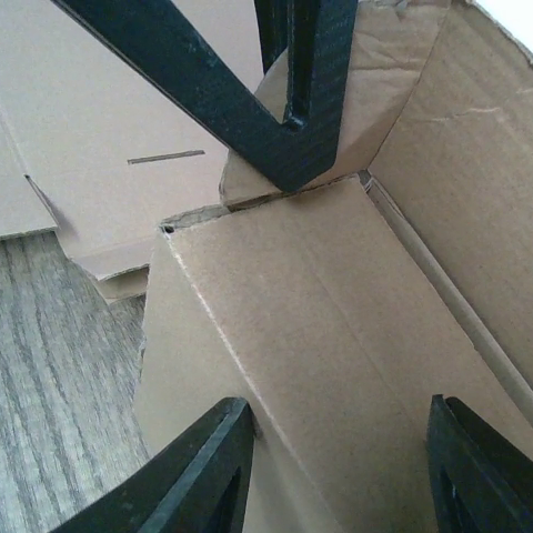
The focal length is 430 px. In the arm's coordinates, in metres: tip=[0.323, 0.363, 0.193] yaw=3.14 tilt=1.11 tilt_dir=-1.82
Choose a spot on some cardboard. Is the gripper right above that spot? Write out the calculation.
Cardboard: pixel (340, 371)
Going straight down, the gripper lands at: (339, 422)
Offset right in the picture ≈ -0.004 m
Offset up in the picture ≈ 0.009 m
Picture right, in the arm's axes = (cos(yaw), sin(yaw)) = (cos(3.14), sin(3.14)) = (-1.000, 0.002)
Picture up, in the arm's axes = (-sin(yaw), cos(yaw)) = (-0.002, -1.000)
Move = offset right * picture right + offset up * picture up = -0.004 * (-1.000, 0.002) + 0.009 * (-0.002, -1.000) = (0.004, -0.009) m
Goal = tip + move = (0.323, 0.363) + (0.004, -0.009) = (0.327, 0.354) m
Length of the move = sqrt(0.004^2 + (-0.009)^2) = 0.010 m
Lined up (within 0.02 m)? 0.010 < 0.02, so yes
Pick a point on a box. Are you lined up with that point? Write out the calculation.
Box: pixel (520, 288)
Going straight down, the gripper lands at: (339, 422)
Offset right in the picture ≈ 0.027 m
Offset up in the picture ≈ 0.024 m
Picture right, in the arm's axes = (cos(yaw), sin(yaw)) = (cos(3.14), sin(3.14)) = (-1.000, 0.002)
Picture up, in the arm's axes = (-sin(yaw), cos(yaw)) = (-0.002, -1.000)
Move = offset right * picture right + offset up * picture up = 0.027 * (-1.000, 0.002) + 0.024 * (-0.002, -1.000) = (-0.027, -0.024) m
Goal = tip + move = (0.323, 0.363) + (-0.027, -0.024) = (0.296, 0.339) m
Length of the move = sqrt((-0.027)^2 + (-0.024)^2) = 0.036 m
Lined up (within 0.02 m)? 0.036 >= 0.02, so no
